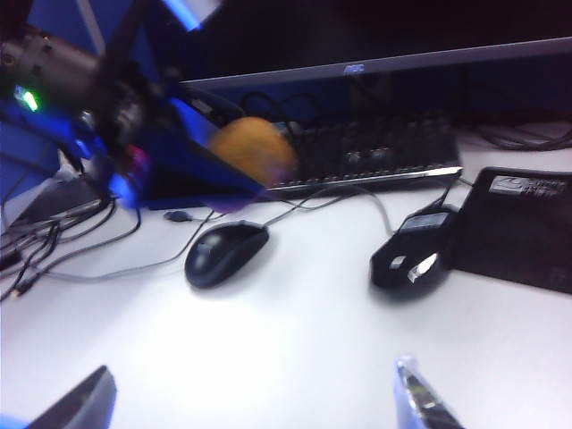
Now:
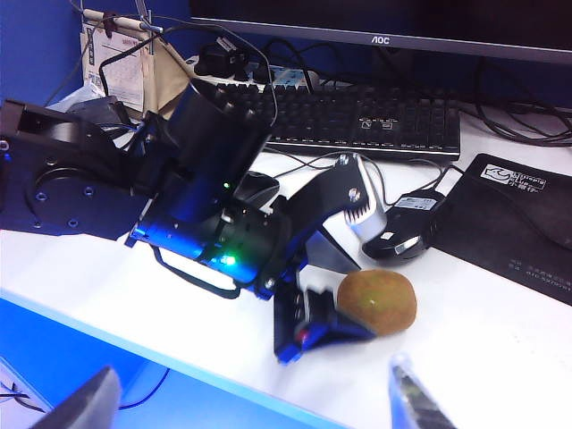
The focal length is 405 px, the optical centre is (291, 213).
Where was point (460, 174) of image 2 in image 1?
[469, 187]
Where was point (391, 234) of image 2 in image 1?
[401, 259]
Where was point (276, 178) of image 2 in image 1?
[267, 225]
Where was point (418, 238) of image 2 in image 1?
[434, 257]
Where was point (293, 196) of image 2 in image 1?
moved
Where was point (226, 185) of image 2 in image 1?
moved
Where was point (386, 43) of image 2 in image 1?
[361, 70]
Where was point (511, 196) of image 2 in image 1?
[532, 202]
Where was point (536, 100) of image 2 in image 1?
[531, 108]
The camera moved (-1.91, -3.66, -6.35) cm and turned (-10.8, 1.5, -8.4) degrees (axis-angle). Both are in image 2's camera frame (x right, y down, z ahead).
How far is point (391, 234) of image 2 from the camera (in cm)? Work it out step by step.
In image 1: (401, 259)
Lens distortion: small
With the camera's turn undone = (401, 259) rotated by (10.8, -1.5, 8.4) degrees = (387, 197)
Disparity in y = 197 - 234 = -37 px
Pixels from centre = 197 - 213 = -16 px
Depth = (focal length * move down - pixels from centre * move ahead) / disparity = (405 * (-3.66) - (-16) * (-6.35)) / (-37) = (-1482.3 - 101.6) / (-37) = -1583.9 / (-37) = 42.8 cm
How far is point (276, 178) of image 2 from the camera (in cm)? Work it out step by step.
In image 1: (267, 225)
Lens distortion: small
With the camera's turn undone = (267, 225) rotated by (10.8, -1.5, 8.4) degrees = (260, 144)
Disparity in y = 144 - 178 = -34 px
Pixels from centre = 144 - 213 = -69 px
Depth = (focal length * move down - pixels from centre * move ahead) / disparity = (405 * (-3.66) - (-69) * (-6.35)) / (-34) = (-1482.3 - 438.15) / (-34) = -1920.45 / (-34) = 56.5 cm
